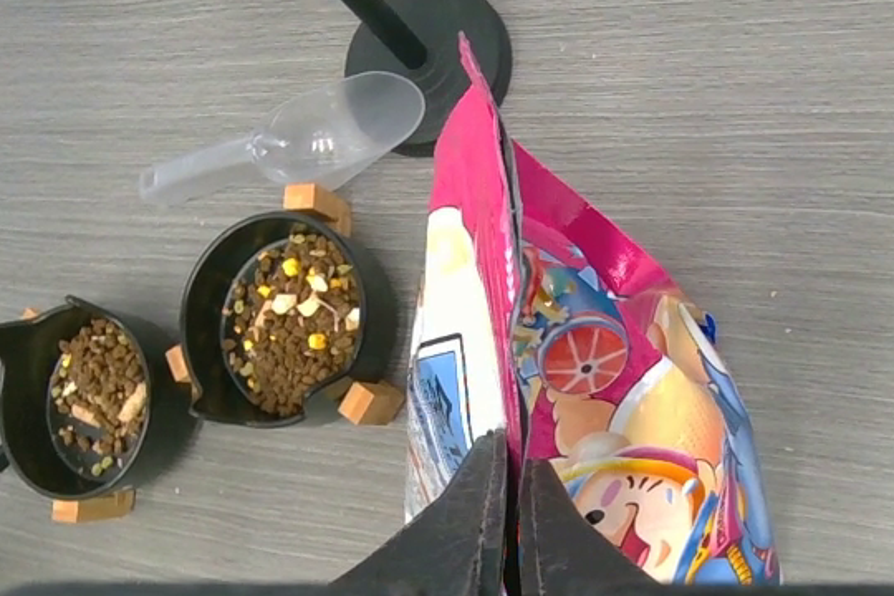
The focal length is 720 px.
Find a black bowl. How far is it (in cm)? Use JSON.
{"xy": [221, 404], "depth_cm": 43.3}
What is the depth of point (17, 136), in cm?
55.3
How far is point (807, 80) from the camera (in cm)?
39.3
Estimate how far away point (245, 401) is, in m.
0.447
